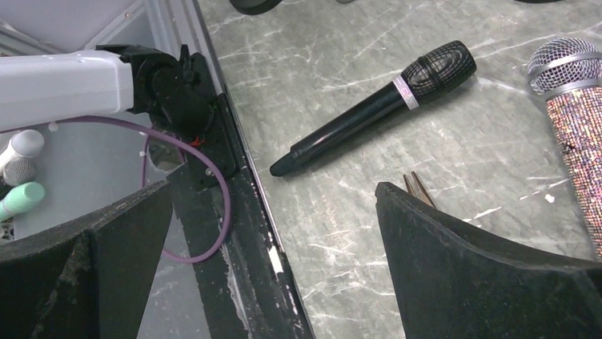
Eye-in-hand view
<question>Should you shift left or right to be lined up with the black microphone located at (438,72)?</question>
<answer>Right, no doubt.</answer>
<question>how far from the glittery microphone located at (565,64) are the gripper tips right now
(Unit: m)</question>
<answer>Estimated at 0.270 meters.</answer>
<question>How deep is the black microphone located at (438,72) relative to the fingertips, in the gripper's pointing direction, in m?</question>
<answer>0.180 meters in the pointing direction.</answer>
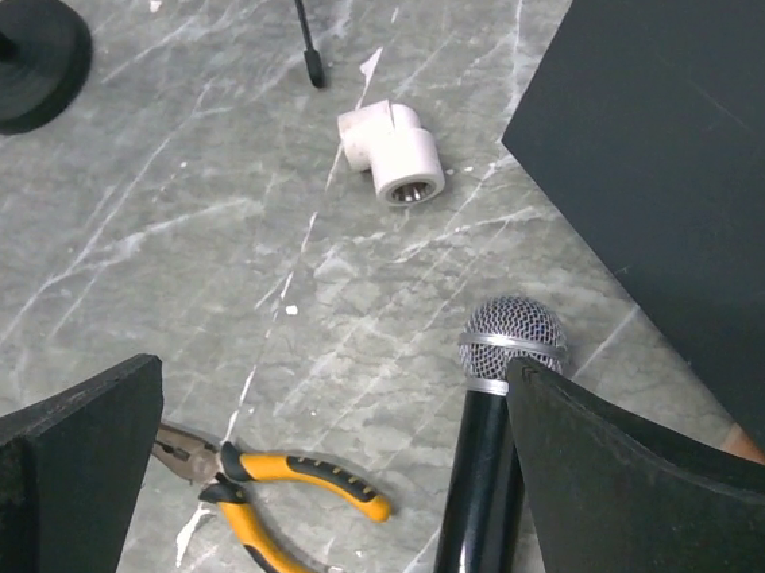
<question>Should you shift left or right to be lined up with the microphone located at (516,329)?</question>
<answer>Right, no doubt.</answer>
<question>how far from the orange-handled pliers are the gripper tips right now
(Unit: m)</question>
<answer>Estimated at 0.201 meters.</answer>
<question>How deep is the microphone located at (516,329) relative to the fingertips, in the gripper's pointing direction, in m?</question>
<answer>0.075 meters in the pointing direction.</answer>
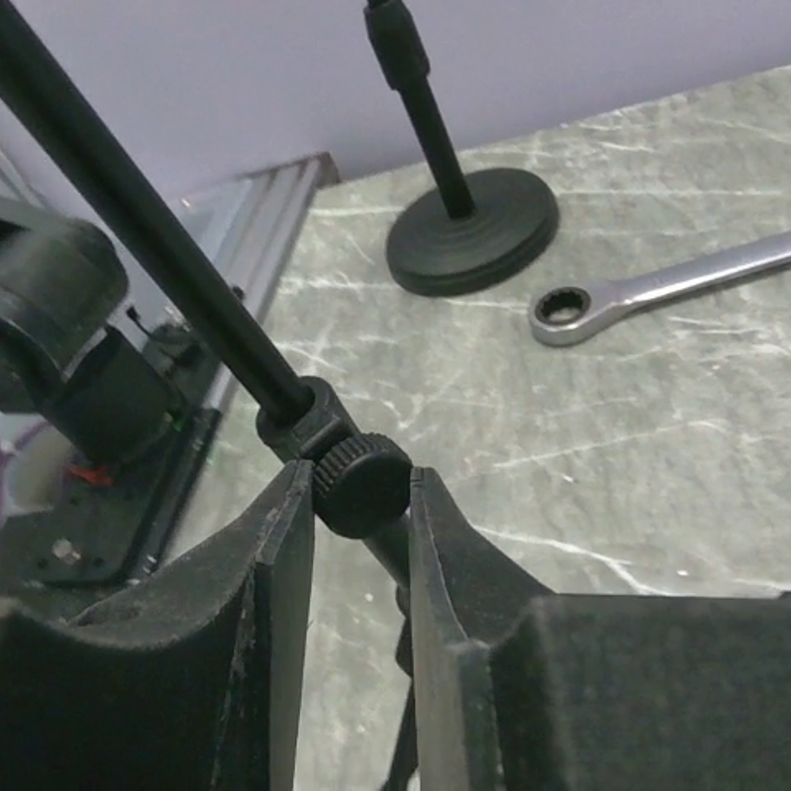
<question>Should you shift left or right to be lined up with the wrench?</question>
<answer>Right, no doubt.</answer>
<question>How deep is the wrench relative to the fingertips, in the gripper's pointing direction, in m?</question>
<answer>0.190 meters in the pointing direction.</answer>
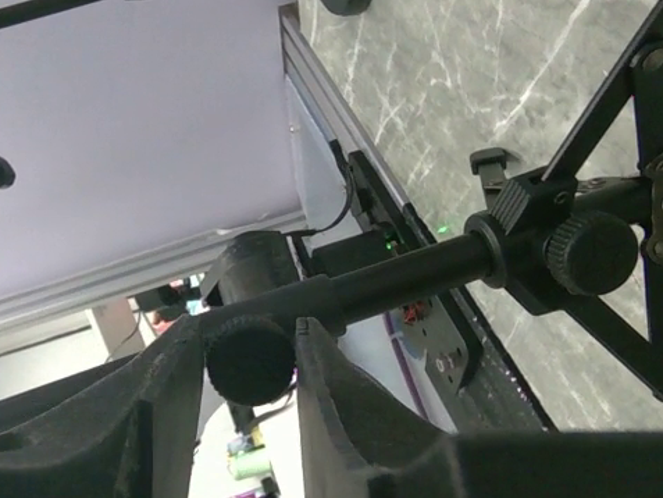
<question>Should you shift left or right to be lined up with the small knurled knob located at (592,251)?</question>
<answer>Right, no doubt.</answer>
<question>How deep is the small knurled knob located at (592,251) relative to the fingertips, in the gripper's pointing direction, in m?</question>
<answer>0.020 meters in the pointing direction.</answer>
